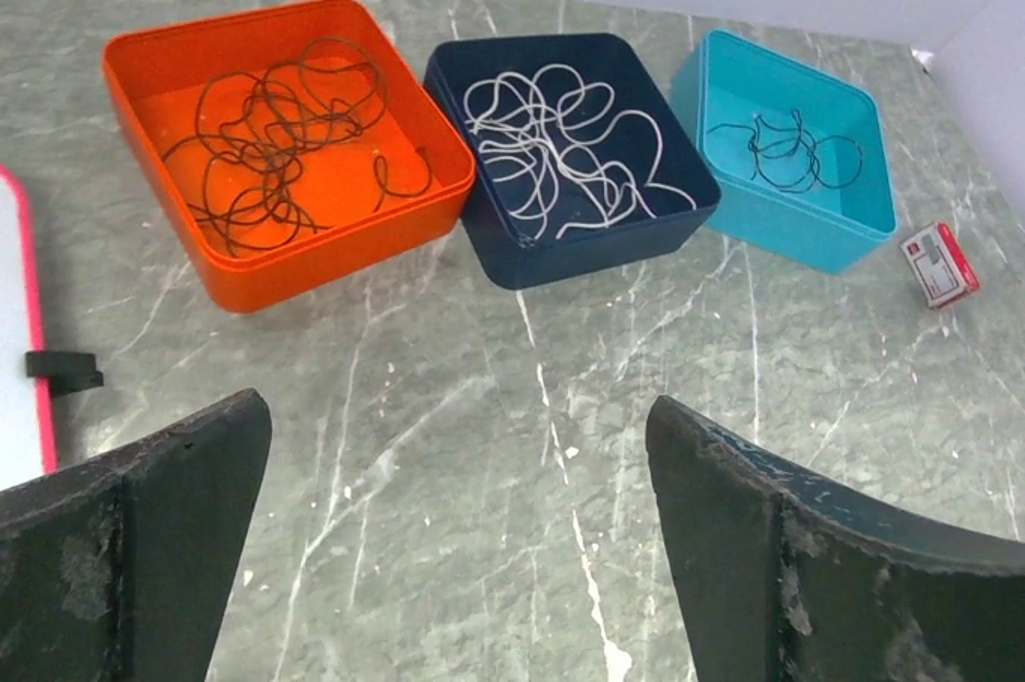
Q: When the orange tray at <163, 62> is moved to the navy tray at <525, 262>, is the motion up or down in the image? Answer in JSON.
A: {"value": "down"}
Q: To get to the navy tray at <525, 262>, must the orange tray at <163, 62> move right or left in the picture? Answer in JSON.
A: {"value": "right"}
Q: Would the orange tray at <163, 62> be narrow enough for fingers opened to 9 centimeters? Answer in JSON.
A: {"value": false}
